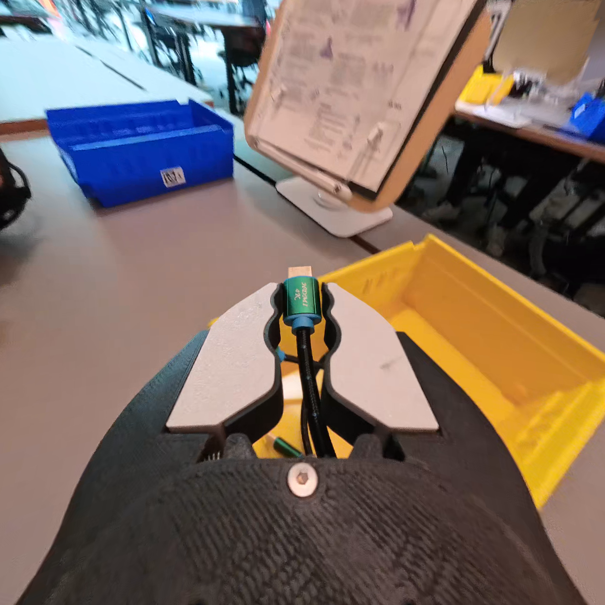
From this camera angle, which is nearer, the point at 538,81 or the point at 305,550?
the point at 305,550

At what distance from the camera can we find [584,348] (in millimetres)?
224

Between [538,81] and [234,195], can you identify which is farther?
[538,81]

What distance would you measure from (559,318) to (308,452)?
429 mm

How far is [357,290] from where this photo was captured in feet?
0.952

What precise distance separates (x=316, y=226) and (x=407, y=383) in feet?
1.453

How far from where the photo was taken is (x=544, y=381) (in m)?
0.259

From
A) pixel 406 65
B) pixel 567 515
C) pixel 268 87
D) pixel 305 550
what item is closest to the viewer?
pixel 305 550

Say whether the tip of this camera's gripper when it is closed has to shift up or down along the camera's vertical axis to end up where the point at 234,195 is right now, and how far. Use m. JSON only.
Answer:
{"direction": "up", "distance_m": 0.214}

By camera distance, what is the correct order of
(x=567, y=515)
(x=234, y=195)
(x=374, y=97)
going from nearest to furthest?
(x=567, y=515) < (x=374, y=97) < (x=234, y=195)

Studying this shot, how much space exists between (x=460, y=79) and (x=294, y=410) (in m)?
0.405

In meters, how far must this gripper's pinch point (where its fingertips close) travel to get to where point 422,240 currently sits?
0.423

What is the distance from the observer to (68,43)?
1.259 metres

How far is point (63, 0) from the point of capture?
4.105m

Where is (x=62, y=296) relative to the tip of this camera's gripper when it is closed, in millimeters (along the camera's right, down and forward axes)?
(-314, 0, 188)

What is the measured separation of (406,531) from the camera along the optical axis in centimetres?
4.3

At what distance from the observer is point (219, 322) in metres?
0.098

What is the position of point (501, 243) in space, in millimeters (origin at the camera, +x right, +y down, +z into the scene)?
(1294, -384, 1648)

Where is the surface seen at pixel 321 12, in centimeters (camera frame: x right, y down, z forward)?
(2.7, -41.2, 36.0)

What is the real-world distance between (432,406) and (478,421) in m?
0.011

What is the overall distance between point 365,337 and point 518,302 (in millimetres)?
256

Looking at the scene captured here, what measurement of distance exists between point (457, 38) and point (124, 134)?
0.631m

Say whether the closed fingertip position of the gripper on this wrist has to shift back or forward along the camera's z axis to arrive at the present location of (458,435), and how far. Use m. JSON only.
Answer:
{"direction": "back", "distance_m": 0.083}

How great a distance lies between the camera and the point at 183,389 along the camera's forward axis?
0.072 m

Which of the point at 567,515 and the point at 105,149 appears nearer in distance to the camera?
the point at 567,515

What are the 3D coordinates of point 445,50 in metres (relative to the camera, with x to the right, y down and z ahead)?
(0.160, -0.283, 0.286)

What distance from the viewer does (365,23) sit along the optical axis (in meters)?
0.328
